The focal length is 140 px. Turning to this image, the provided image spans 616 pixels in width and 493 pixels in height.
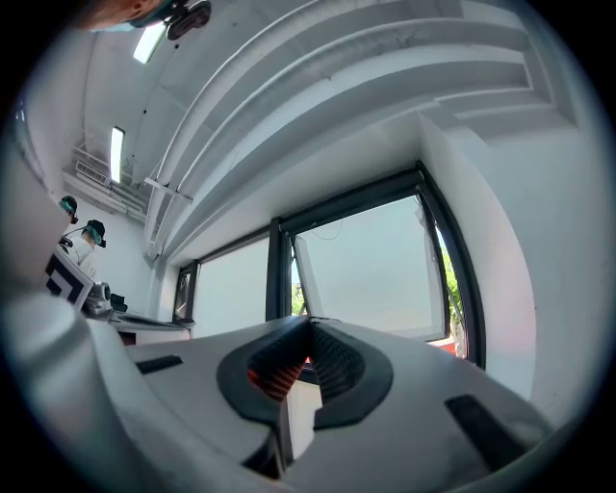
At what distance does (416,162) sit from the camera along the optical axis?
0.562m

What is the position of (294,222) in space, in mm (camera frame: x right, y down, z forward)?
(-87, -126, 878)

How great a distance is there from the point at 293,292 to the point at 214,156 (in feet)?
3.200

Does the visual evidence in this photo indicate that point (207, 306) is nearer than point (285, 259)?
No

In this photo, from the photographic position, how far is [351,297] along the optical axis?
803 millimetres

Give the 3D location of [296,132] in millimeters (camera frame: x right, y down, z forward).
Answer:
(-53, -526, 589)

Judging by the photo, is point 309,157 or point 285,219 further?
point 285,219

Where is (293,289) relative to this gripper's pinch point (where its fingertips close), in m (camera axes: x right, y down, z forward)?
(-0.092, 0.245, 0.811)

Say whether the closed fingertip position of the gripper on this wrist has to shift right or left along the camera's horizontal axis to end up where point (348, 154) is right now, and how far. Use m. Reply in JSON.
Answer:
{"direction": "right", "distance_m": 0.183}

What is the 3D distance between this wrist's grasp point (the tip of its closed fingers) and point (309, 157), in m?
0.634

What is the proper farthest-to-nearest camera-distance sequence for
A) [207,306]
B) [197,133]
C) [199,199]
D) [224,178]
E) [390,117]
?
1. [207,306]
2. [199,199]
3. [224,178]
4. [197,133]
5. [390,117]

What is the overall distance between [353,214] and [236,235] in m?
0.988

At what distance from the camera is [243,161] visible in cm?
73.5

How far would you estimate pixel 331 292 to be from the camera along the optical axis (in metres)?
0.866

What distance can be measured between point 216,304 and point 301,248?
4.267ft

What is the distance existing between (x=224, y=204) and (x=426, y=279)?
4.307ft

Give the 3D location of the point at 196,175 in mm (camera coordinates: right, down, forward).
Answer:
(-765, -466, 801)

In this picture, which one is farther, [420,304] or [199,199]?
[199,199]

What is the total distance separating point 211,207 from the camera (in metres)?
1.098

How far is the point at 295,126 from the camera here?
0.565 m

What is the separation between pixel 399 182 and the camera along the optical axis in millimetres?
589

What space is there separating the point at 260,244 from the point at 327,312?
752 mm

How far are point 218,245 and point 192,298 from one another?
1.123 metres

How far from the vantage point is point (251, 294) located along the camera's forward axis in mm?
1147

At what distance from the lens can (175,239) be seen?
154.7 cm

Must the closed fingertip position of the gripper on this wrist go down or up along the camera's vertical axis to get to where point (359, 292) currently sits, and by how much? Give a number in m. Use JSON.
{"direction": "down", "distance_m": 0.226}

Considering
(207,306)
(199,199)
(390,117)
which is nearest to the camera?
(390,117)
